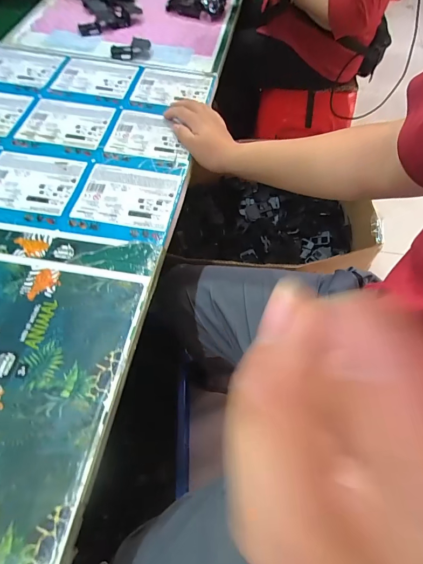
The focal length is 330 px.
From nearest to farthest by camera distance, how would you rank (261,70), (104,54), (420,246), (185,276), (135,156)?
(420,246), (135,156), (185,276), (104,54), (261,70)

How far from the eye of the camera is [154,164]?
533mm

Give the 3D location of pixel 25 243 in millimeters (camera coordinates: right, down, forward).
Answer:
(-245, -49, 461)

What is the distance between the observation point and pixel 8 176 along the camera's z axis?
1.754 feet

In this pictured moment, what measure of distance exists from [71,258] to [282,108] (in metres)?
0.919

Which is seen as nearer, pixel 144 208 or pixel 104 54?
pixel 144 208

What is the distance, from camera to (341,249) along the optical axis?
0.832 meters

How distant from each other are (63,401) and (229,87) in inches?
37.90

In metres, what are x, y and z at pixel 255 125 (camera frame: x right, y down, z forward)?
(0.153, -0.520, 1.118)

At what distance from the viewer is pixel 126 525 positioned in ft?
2.266

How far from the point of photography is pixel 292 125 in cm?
112.8

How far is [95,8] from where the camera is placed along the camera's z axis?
2.784ft

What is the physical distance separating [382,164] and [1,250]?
516mm

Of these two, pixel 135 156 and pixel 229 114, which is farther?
pixel 229 114

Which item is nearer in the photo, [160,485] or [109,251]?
[109,251]

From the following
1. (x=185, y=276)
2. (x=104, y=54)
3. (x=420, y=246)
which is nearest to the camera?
(x=420, y=246)

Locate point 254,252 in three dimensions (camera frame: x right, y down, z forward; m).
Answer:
(0.110, -0.071, 0.822)

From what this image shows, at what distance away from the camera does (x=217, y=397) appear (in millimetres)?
1023

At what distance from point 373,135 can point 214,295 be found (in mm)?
330

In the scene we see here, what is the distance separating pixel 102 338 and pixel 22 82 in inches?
23.49

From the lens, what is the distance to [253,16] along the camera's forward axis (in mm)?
1041

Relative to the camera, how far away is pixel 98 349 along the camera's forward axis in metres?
0.379

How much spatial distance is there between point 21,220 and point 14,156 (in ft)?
0.474
